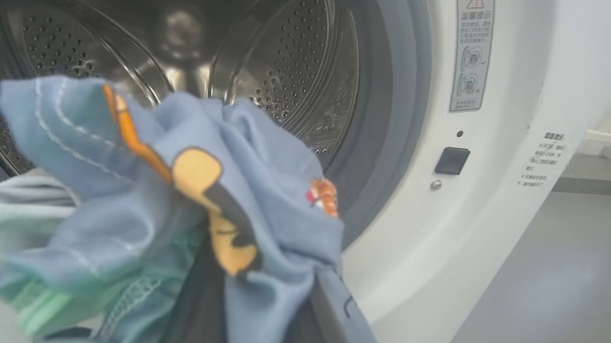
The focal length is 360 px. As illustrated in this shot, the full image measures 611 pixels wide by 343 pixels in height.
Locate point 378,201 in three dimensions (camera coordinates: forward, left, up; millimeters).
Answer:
(274, -53, -22)

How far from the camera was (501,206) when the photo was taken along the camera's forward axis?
294mm

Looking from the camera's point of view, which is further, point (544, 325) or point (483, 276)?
point (544, 325)

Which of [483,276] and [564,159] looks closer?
[564,159]

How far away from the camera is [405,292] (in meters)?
0.323

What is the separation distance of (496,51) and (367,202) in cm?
12.9

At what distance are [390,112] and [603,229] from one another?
56.73 inches

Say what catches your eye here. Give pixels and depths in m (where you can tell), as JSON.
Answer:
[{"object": "washing machine", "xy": [494, 211], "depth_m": 0.294}, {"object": "light blue garment", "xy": [204, 196]}, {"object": "grey gasket", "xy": [398, 66], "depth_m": 0.217}]

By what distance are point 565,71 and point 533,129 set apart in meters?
0.041

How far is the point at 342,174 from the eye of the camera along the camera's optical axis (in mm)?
286

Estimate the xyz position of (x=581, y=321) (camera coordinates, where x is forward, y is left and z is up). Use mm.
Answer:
(884, -614, -334)

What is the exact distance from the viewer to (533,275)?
0.996 meters

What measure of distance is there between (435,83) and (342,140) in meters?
0.080

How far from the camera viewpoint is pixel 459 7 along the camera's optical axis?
207mm

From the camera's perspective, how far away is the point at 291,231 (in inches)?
3.27

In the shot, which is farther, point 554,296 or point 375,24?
point 554,296

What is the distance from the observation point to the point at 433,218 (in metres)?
0.301

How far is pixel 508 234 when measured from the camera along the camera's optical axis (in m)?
0.317
